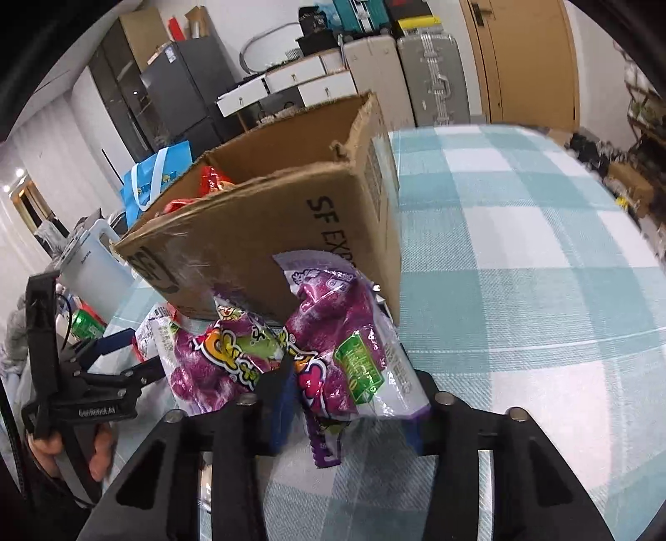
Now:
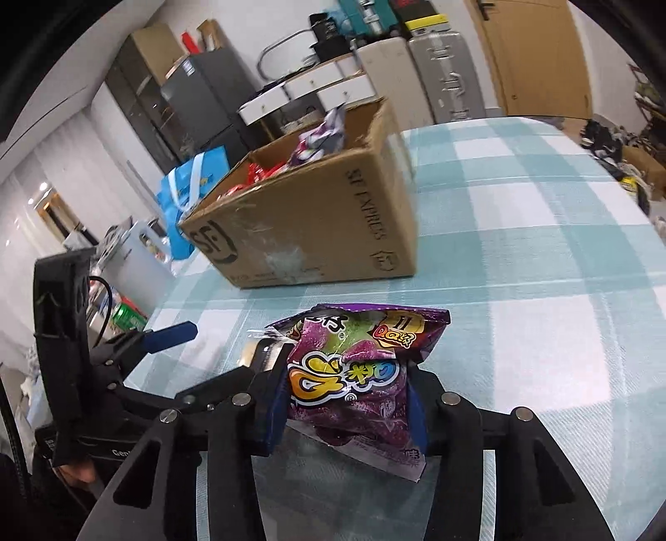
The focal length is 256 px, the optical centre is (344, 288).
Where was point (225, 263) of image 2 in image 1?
[168, 292]
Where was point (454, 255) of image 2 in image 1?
[446, 302]
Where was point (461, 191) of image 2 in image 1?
[454, 213]
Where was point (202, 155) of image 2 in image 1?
[166, 150]
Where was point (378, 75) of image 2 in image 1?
[361, 73]
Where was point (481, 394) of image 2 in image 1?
hidden
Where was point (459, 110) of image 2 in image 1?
[443, 115]
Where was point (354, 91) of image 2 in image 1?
[336, 88]
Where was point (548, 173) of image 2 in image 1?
[553, 196]
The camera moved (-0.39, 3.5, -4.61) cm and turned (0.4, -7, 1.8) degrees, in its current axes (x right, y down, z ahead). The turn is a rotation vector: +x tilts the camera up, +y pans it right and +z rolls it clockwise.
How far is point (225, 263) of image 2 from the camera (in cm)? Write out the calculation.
In image 1: (168, 292)
Lens distortion: too large to triangulate
Depth by eye ≈ 24.7 cm
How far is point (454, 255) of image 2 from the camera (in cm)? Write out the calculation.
In image 1: (446, 302)
Lens distortion: too large to triangulate
Depth by eye ≈ 19.6 cm
